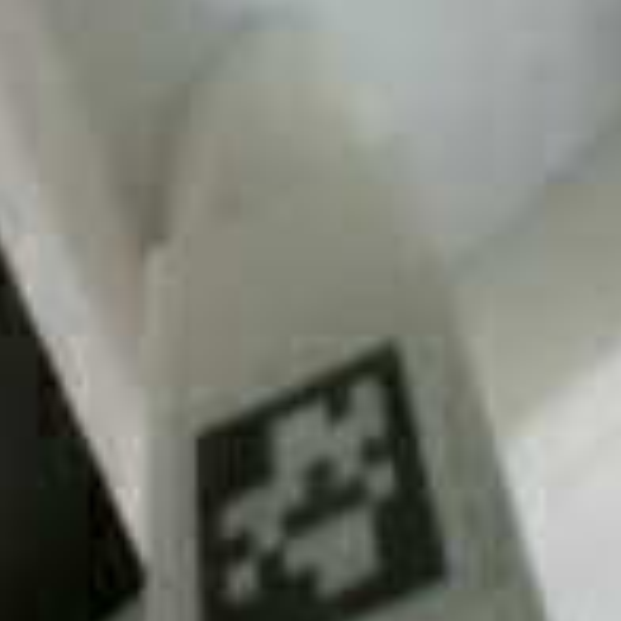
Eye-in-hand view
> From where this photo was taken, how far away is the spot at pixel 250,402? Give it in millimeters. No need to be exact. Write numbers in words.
ninety-seven millimetres
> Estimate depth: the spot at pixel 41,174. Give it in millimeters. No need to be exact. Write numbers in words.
one hundred ten millimetres
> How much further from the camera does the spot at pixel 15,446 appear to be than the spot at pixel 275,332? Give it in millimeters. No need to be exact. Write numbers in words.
fifty-two millimetres
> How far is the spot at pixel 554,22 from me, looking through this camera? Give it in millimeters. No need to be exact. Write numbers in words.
one hundred forty-one millimetres
